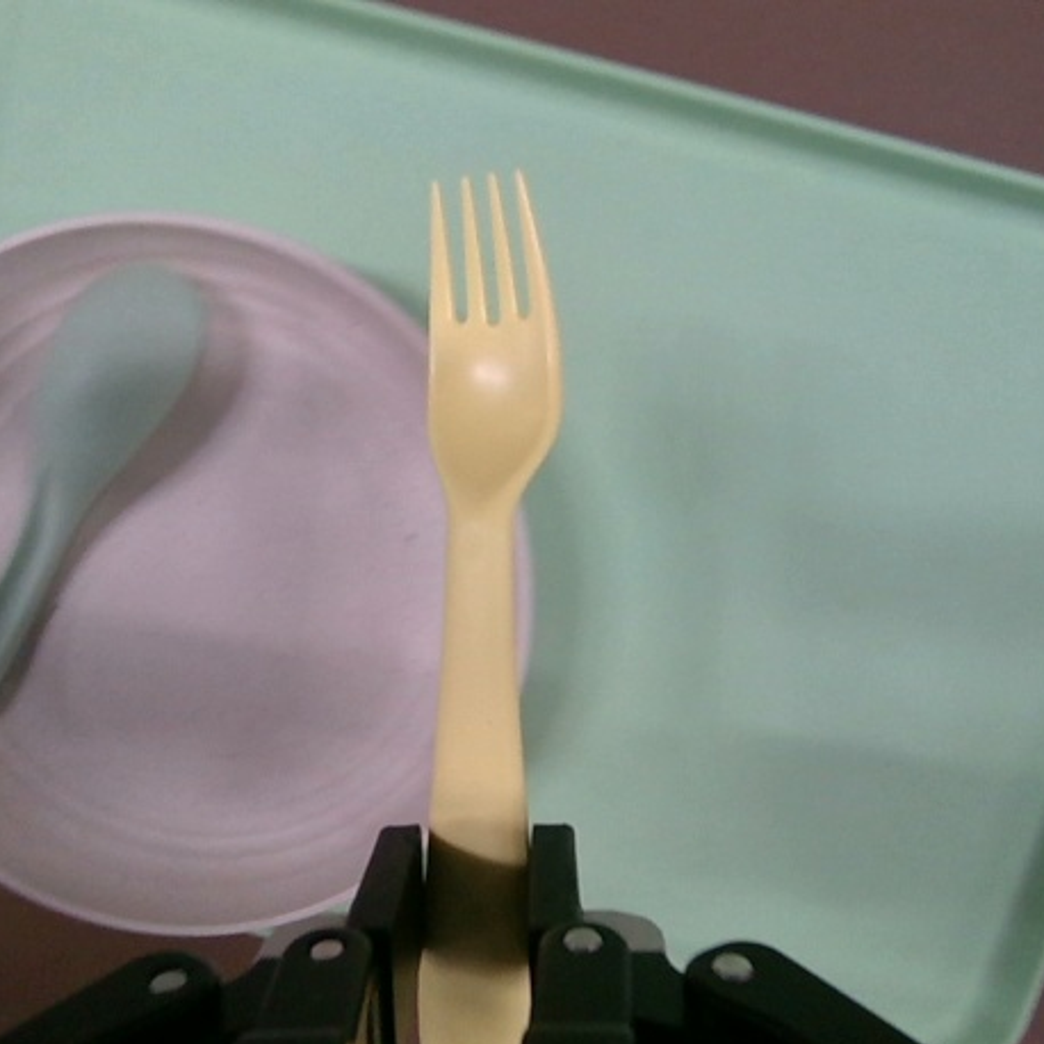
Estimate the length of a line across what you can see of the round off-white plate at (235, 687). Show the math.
Real size ≈ 19.0 cm
Edge pixels: (121, 222), (121, 926)
Size in pixels = 926 - 222 = 704 px
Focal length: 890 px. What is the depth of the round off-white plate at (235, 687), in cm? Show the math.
Distance = focal length · real size / size in pixels = 890 · 19.0 / 704 = 24.0 cm
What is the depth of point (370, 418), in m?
0.25
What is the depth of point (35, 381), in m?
0.25
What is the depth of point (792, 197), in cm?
24.3
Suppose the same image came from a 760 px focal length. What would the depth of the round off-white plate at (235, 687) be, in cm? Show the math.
Distance = focal length · real size / size in pixels = 760 · 19.0 / 704 = 20.5 cm
